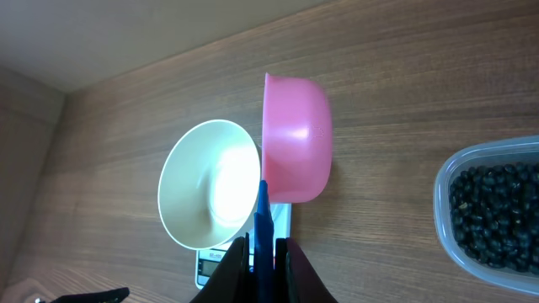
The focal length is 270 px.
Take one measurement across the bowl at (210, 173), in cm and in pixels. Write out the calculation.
True span ≈ 16.5 cm
Edge pixels: (200, 248), (217, 120)
Span in the image = √((217 − 200)² + (248 − 120)²) = 129 px
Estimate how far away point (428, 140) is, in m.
0.326
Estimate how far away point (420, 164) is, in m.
0.323
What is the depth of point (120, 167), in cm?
62.8
